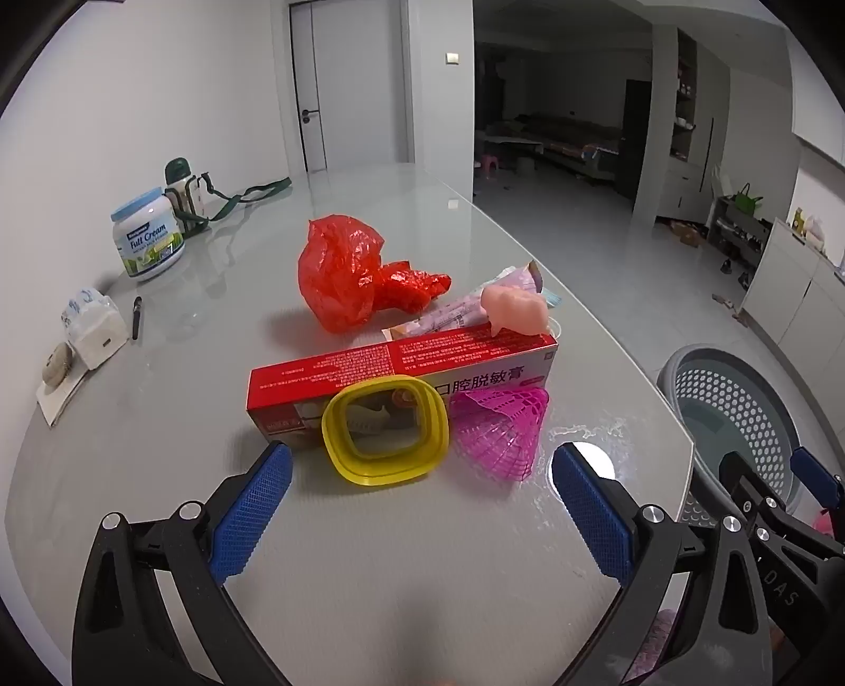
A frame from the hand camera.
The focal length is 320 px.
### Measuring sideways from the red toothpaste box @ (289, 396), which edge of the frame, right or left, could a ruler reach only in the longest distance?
Right

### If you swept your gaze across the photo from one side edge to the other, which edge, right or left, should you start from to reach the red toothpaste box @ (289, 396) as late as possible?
Right

